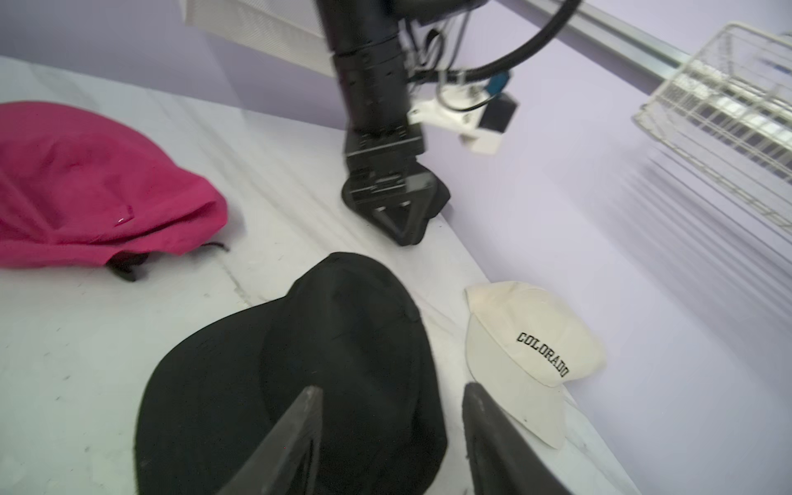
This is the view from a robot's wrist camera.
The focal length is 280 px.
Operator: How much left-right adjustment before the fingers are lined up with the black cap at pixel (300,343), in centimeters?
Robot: left: 7.3
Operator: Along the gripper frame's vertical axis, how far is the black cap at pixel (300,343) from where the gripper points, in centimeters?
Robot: down: 7.6
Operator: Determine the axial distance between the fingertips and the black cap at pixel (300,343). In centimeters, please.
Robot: 9.9
